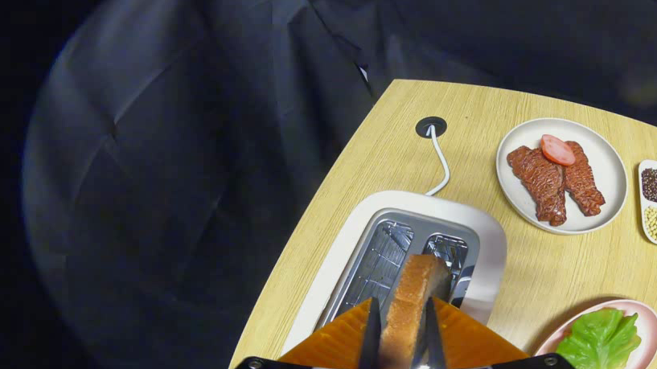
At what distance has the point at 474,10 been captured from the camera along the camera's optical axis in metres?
0.388

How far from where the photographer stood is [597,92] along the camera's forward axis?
29.8cm

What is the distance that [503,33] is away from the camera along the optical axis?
1.271ft

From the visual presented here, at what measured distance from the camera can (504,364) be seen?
5.1cm

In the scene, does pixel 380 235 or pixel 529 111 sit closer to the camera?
pixel 380 235

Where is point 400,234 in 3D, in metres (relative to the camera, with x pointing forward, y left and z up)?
(0.184, -0.052, -0.042)

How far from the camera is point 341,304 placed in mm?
183

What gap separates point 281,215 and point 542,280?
28.59 inches

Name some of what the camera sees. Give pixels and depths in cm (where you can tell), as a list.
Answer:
- white cord (447, 175)
- white two-slot toaster (373, 249): 19.3 cm
- green leafy lettuce (598, 346): 10.7 cm
- round pink plate (646, 330)
- red tomato slice (557, 149): 25.8 cm
- round black grommet (432, 127): 43.1 cm

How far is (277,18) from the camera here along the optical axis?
590mm

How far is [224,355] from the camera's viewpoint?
65.4cm

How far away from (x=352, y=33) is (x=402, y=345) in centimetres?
82.9

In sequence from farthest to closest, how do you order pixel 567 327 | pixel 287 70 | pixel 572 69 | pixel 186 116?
pixel 287 70
pixel 186 116
pixel 572 69
pixel 567 327

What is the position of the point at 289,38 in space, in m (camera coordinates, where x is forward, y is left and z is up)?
(0.635, 0.142, 0.464)

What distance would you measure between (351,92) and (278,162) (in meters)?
0.340

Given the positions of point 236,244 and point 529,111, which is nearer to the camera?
point 529,111

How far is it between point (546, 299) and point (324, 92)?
0.809 metres

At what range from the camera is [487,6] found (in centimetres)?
35.1
